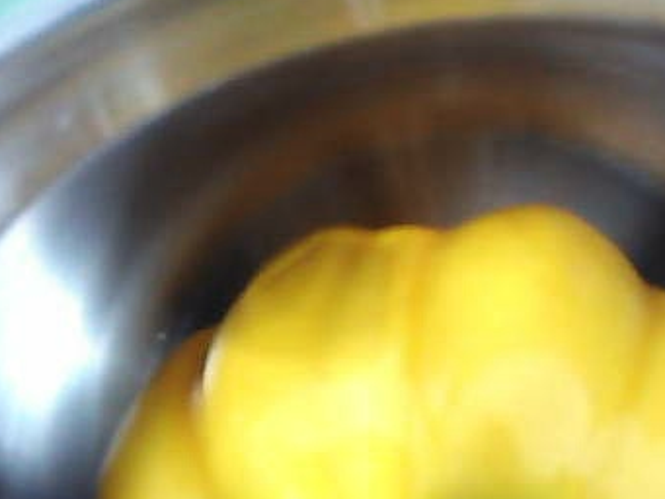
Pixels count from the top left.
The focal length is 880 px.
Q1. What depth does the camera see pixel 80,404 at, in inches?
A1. Approx. 5.3 in

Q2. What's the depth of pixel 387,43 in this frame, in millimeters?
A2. Approx. 124 mm

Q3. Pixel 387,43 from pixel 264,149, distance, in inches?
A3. Approx. 0.9 in

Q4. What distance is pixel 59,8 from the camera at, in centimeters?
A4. Approx. 12.1 cm

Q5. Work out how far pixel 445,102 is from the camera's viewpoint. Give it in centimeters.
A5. Approx. 12.3 cm

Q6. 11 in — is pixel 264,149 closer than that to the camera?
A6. Yep

